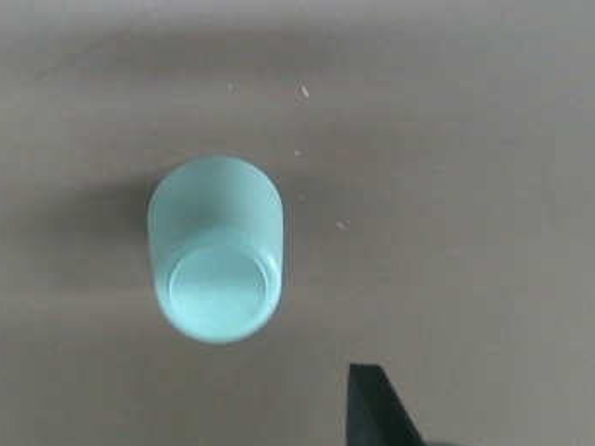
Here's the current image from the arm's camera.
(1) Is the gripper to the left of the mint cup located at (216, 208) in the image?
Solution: yes
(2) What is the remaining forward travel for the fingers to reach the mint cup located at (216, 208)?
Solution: Looks like 150 millimeters.
